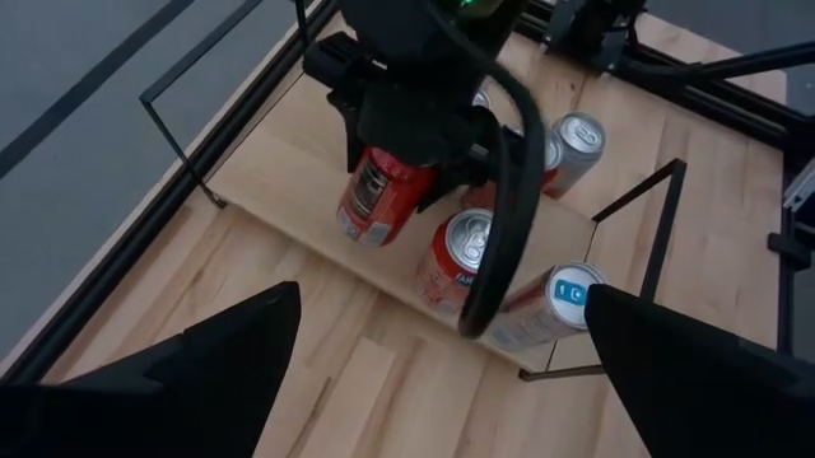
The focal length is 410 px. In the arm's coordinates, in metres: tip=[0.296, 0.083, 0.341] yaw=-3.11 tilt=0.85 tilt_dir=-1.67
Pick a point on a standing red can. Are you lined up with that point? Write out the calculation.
Standing red can: at (460, 260)
Spot straight below the gripper: (372, 411)
Error right in the picture ≈ 0.053 m
Error up in the picture ≈ 0.093 m
Picture right, in the arm's axes = (cos(yaw), sin(yaw)) = (cos(-3.11), sin(-3.11)) = (-1.000, -0.032)
Picture up, in the arm's axes = (-sin(yaw), cos(yaw)) = (0.032, -1.000)
Move = error right × picture right + error up × picture up = 0.053 × (-1.000, -0.032) + 0.093 × (0.032, -1.000) = (-0.050, -0.095) m
New position = tip + move = (0.296, 0.083) + (-0.050, -0.095) = (0.246, -0.012) m
Distance to move = √((-0.050)² + (-0.095)²) = 0.107 m
Lined up (within 0.02 m)? 0.107 ≥ 0.02, so no
